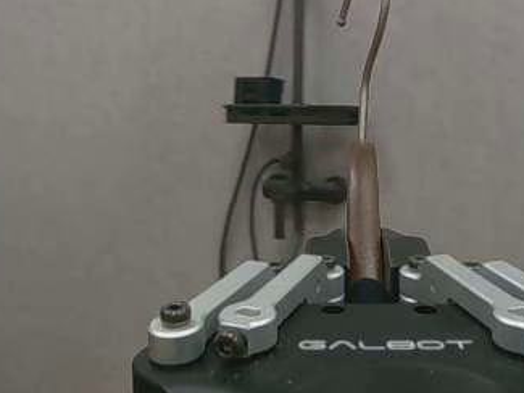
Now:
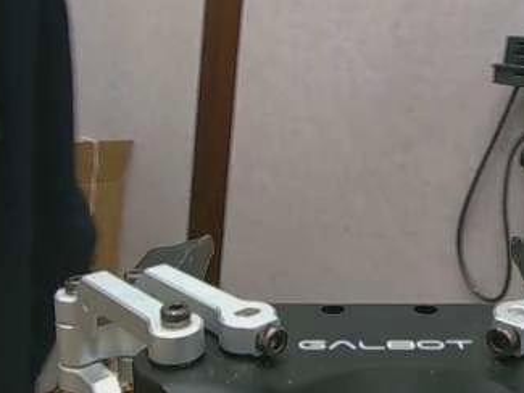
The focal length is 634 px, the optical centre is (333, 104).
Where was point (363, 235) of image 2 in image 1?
[134, 285]
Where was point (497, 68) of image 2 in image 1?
[228, 108]
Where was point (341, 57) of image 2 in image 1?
[96, 109]
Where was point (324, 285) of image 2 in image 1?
[102, 342]
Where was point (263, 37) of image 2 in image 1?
[18, 96]
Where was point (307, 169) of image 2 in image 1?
[74, 226]
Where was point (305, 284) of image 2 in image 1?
[83, 344]
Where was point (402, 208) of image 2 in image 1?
[168, 252]
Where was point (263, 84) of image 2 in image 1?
[22, 144]
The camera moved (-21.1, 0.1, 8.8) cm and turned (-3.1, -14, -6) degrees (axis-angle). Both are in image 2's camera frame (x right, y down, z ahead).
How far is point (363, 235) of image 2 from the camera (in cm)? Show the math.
In image 1: (134, 285)
Lens distortion: small
Corrected for the turn = (134, 285) rotated by (3.1, 14, 6) degrees = (281, 228)
Disparity in x = 281 - 363 = -82 px
Pixels from centre = 281 - 333 = -52 px
Depth = (focal length · move right - pixels from centre · move ahead) / disparity = (634 · (-21.1) - (-52) · 8.8) / (-82) = (-13377.4 - (-457.6)) / (-82) = -12919.8 / (-82) = 157.6 cm
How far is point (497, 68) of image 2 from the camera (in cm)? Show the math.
In image 1: (228, 108)
Lens distortion: small
Corrected for the turn = (228, 108) rotated by (3.1, 14, 6) degrees = (386, 71)
Disparity in x = 386 - 497 = -111 px
Pixels from centre = 386 - 333 = 53 px
Depth = (focal length · move right - pixels from centre · move ahead) / disparity = (634 · (-21.1) - 53 · 8.8) / (-111) = (-13377.4 - 466.4) / (-111) = -13843.8 / (-111) = 124.7 cm
